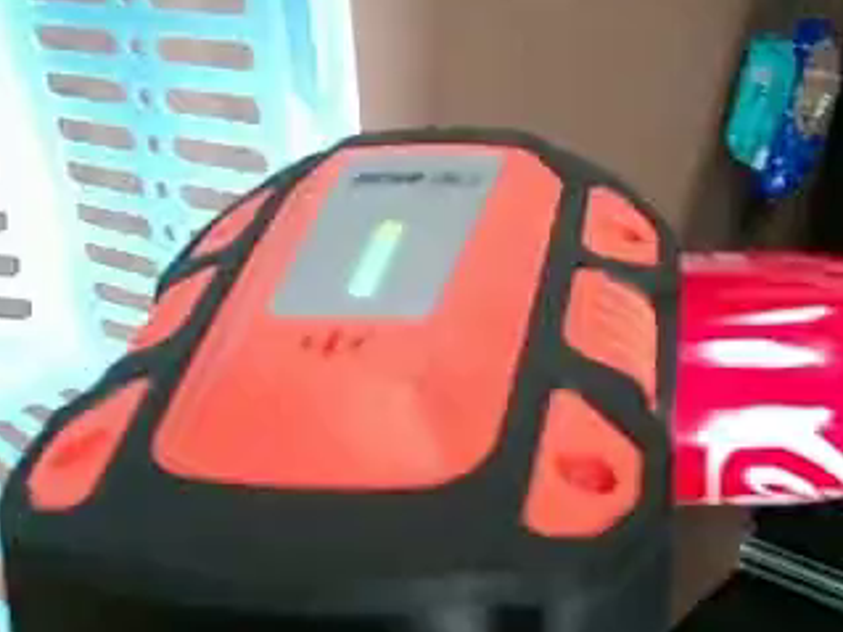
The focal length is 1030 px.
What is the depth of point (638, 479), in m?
0.088
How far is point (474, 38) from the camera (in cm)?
68.5
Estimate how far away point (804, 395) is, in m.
0.184
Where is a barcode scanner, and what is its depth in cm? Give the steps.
Location: (366, 456)
Opposite edges: (10, 485), (673, 501)
Apparent size = √((673 − 10)² + (501 − 485)²) = 663 px
Physical size ≈ 5.8 cm
Distance from the camera = focal length × physical size / apparent size = 1030 × 5.8 / 663 = 9.0 cm
